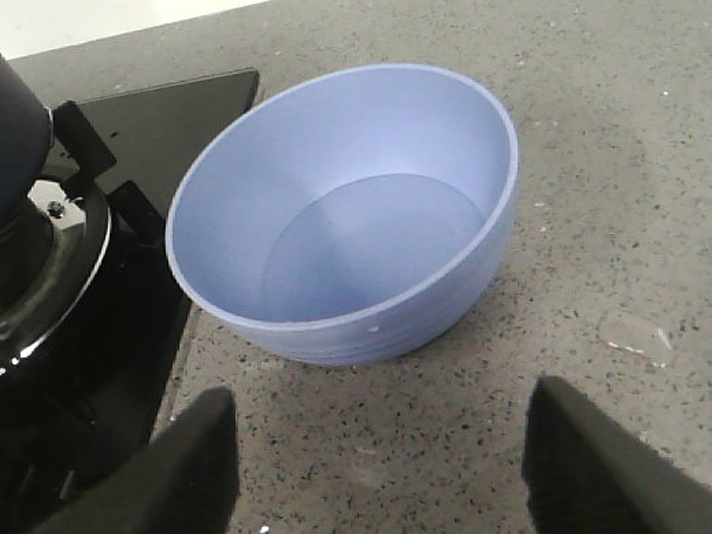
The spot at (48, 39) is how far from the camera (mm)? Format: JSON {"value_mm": 600}
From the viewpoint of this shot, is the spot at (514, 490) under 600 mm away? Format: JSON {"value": true}
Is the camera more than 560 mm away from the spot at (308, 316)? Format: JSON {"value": false}
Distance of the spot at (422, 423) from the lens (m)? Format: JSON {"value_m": 0.274}
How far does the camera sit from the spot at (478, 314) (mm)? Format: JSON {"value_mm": 299}
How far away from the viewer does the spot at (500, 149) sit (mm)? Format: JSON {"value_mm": 270}
